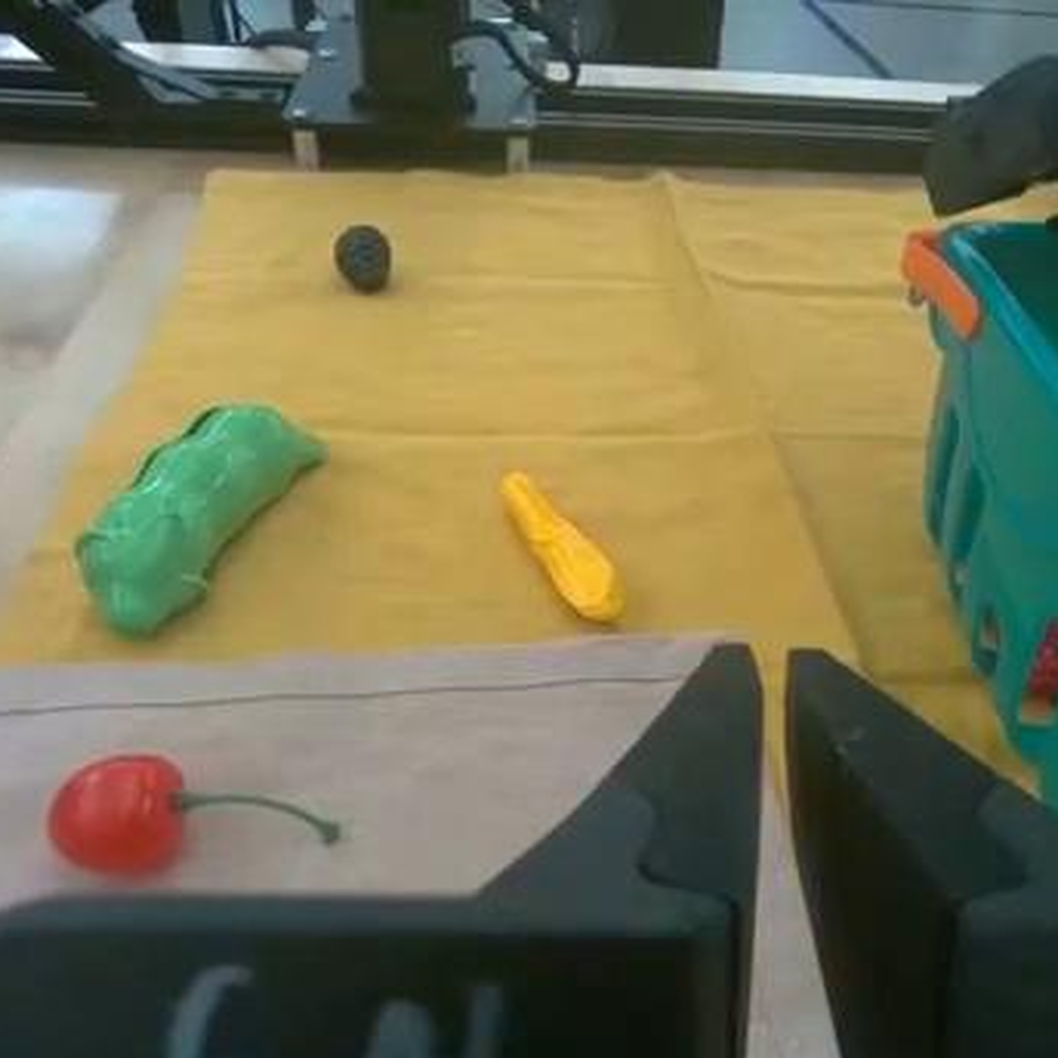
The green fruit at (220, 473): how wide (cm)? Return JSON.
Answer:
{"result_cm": 2.7}
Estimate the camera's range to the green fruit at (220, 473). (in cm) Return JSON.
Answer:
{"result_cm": 27.6}
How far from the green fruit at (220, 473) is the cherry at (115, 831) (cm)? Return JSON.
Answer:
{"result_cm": 10.9}
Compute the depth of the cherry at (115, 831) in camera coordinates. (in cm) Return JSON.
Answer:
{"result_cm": 19.9}
